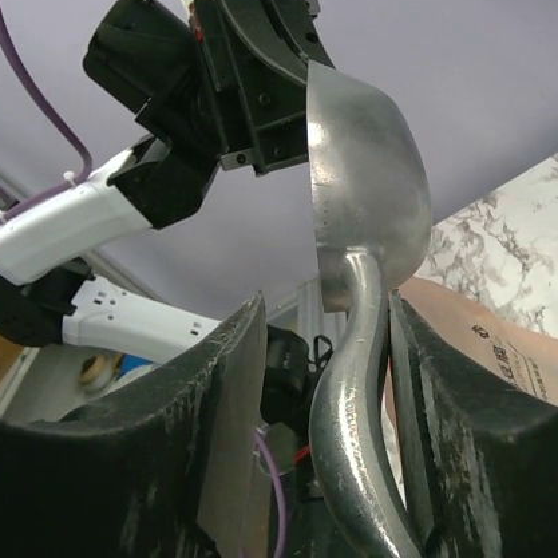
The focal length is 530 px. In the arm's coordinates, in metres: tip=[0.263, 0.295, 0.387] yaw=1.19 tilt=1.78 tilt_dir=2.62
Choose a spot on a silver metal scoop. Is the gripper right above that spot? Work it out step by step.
Silver metal scoop: at (369, 186)
Where the gripper would land: below the image
Error right in the image ~ 0.021 m
Error up in the image ~ 0.035 m
Image right, in the arm's axes = (cos(yaw), sin(yaw)) = (cos(1.19), sin(1.19)) = (0.372, 0.928)
Image up, in the arm's axes = (-sin(yaw), cos(yaw)) = (-0.928, 0.372)
Move = error right * image right + error up * image up = 0.021 * (0.372, 0.928) + 0.035 * (-0.928, 0.372) = (-0.025, 0.033) m
New position = tip + move = (0.263, 0.295) + (-0.025, 0.033) = (0.238, 0.328) m
Length of the move = sqrt((-0.025)**2 + 0.033**2) = 0.041 m
Lined up (within 0.02 m)? 0.041 >= 0.02, so no
